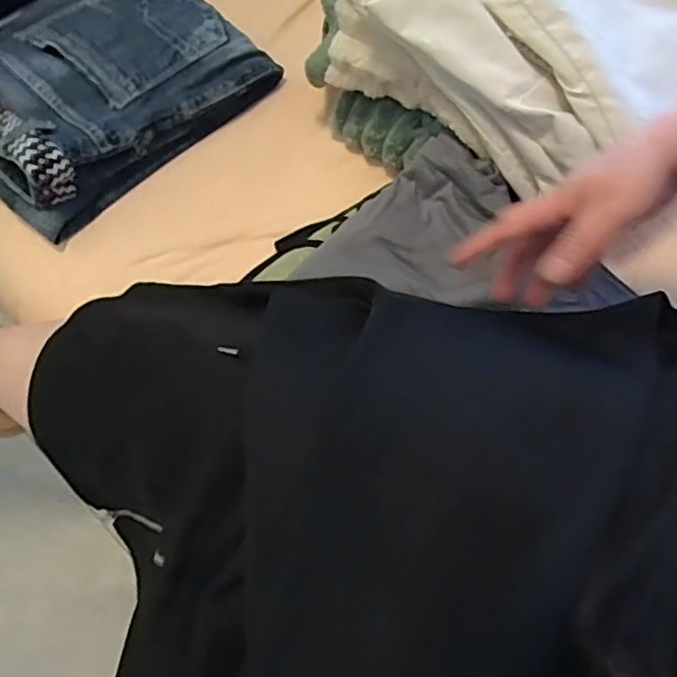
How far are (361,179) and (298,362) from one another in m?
0.319

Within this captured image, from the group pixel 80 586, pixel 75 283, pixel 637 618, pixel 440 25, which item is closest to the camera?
pixel 637 618

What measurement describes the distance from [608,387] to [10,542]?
0.969 meters

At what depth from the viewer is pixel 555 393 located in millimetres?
363

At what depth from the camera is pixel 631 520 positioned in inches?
12.82

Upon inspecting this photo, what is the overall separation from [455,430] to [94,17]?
0.603 metres

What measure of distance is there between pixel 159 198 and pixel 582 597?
1.755 feet

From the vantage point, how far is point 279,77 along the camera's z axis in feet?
2.235

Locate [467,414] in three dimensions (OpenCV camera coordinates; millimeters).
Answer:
(79, 45, 371)

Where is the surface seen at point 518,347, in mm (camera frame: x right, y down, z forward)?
(114, 5, 382)

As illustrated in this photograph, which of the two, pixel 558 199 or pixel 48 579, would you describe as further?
pixel 48 579

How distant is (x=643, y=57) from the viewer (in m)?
0.481

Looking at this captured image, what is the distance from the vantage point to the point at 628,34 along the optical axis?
0.486 m

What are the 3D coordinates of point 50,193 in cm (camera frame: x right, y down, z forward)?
(-28.6, -14.6, 61.2)

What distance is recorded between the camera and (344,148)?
657 mm

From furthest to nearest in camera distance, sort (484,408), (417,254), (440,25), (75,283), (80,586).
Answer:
(80,586)
(75,283)
(417,254)
(440,25)
(484,408)

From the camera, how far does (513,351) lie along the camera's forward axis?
1.249 ft

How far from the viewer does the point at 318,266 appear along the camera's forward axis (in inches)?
20.64

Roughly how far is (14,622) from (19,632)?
0.017m

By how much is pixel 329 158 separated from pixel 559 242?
0.352 m

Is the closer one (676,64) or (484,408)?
(484,408)

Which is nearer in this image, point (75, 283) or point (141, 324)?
point (141, 324)

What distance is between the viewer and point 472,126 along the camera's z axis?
0.512 m
